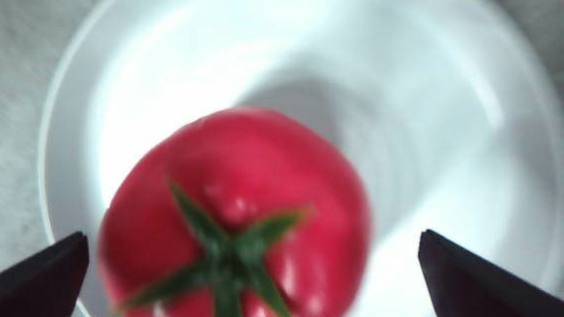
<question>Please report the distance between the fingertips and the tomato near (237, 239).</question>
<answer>About 1.3 centimetres</answer>
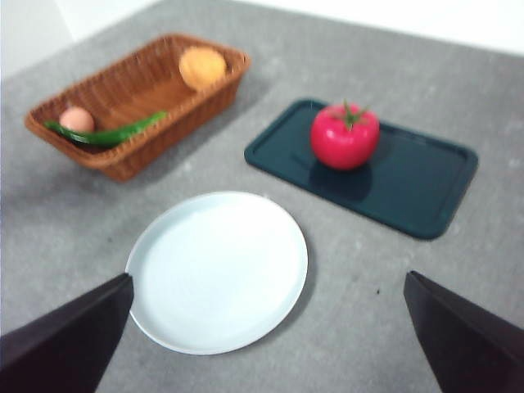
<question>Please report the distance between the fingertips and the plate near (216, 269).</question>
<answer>About 27.1 centimetres</answer>
